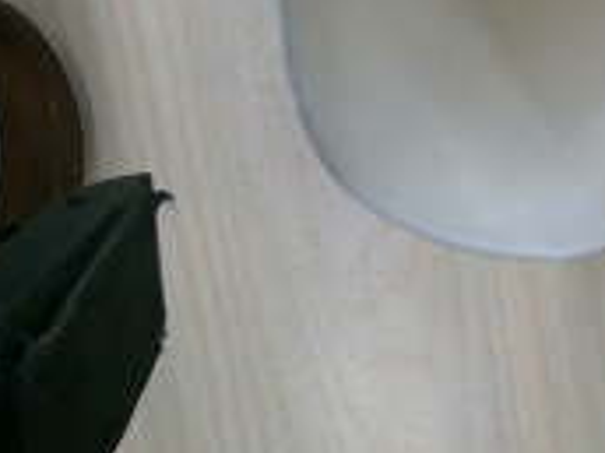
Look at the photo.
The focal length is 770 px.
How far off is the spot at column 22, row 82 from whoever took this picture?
Approx. 23.2 centimeters

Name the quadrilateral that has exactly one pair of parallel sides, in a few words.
A trapezoid (or trapezium)

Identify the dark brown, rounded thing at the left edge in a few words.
Possibly a round wooden dish or lid

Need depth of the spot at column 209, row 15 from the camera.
Approx. 22.2 centimeters

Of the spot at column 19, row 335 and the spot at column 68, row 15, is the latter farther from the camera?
Yes

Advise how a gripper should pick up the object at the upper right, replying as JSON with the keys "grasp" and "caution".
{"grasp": "pinch the rim with one finger inside and one outside", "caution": "close gently and keep it level while lifting"}

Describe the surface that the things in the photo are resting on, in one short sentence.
It is a pale, light-coloured surface with a wood grain.

